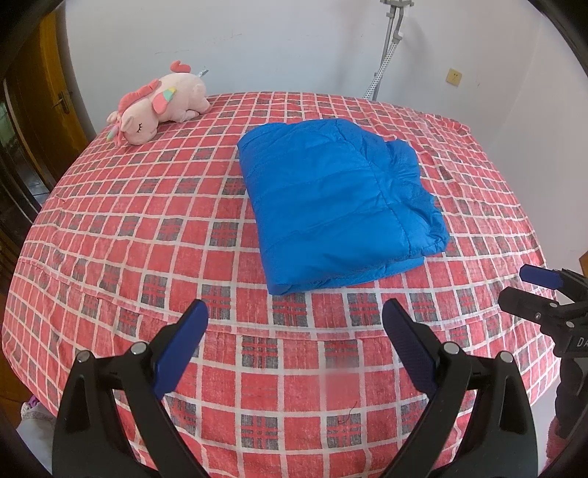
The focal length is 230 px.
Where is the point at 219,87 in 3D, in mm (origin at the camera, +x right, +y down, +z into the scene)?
(-397, -807, 929)

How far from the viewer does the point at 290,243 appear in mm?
230

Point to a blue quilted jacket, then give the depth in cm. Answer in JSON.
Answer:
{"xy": [338, 206], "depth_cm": 24.3}

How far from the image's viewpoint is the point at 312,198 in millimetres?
252

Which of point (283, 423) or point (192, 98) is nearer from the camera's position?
point (283, 423)

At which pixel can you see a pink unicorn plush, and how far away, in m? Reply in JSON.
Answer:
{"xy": [158, 107], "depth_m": 0.412}

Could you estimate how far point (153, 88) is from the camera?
0.399 meters

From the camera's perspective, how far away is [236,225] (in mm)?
329

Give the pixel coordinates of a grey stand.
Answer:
(386, 46)

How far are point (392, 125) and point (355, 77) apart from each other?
57.4cm

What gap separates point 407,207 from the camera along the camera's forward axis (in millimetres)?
244

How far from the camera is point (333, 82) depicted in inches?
36.06

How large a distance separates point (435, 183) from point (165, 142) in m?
0.653

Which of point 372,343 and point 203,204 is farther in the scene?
point 203,204

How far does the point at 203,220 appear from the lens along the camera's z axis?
332 millimetres

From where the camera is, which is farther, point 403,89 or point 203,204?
point 403,89

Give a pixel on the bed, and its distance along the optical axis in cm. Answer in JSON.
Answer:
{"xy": [110, 228], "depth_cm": 31.0}

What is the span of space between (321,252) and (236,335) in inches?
5.48

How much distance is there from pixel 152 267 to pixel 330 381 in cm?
28.2

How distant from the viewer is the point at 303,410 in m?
0.199

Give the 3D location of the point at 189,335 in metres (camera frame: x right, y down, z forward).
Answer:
(-0.049, 0.043, 0.090)
